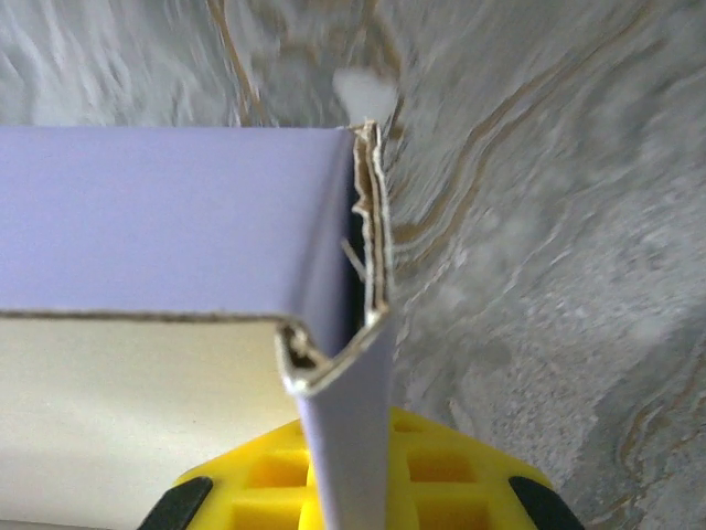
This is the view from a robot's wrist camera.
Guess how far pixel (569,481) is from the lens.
approx. 0.176 metres
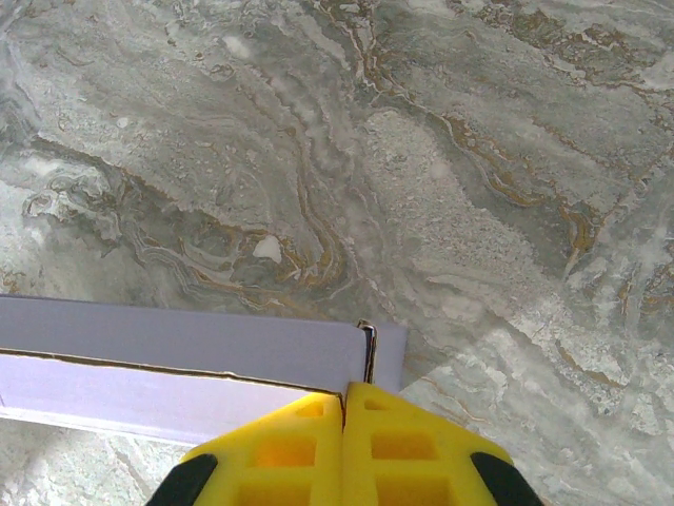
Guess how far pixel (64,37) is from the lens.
approx. 0.384 metres
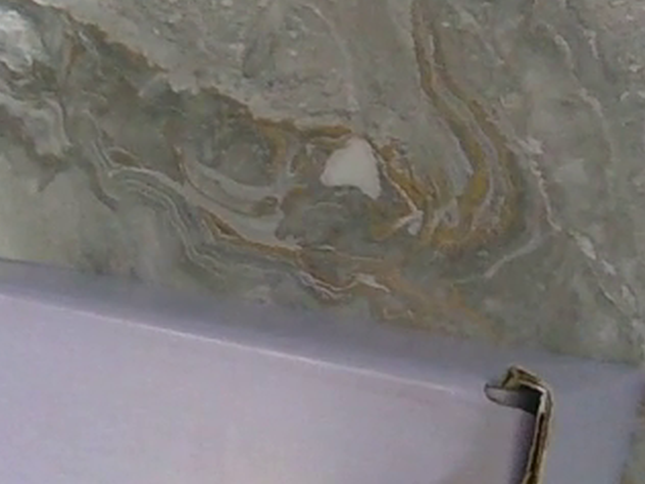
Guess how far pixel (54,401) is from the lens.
approx. 0.118 metres
